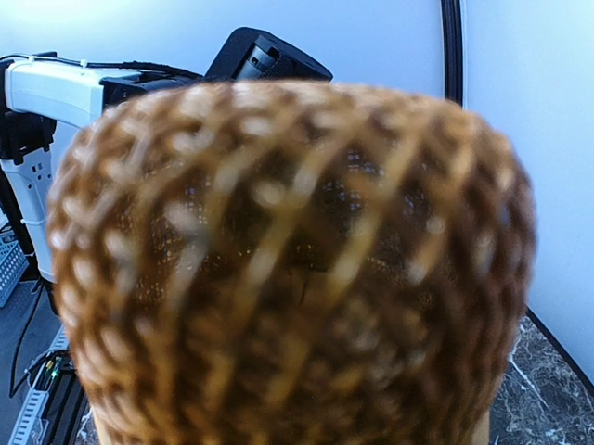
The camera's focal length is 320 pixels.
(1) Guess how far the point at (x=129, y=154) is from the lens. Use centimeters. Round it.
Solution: The depth is 5 centimeters.
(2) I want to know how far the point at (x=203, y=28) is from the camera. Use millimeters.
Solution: 477 millimeters.
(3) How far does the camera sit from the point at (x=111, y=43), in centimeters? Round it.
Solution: About 46 centimeters.
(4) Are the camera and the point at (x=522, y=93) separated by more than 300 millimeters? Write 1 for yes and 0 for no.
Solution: 1
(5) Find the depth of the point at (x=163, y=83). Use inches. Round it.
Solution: It's roughly 8 inches from the lens.
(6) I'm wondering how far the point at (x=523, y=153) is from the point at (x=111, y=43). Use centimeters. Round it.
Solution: Looks like 75 centimeters.
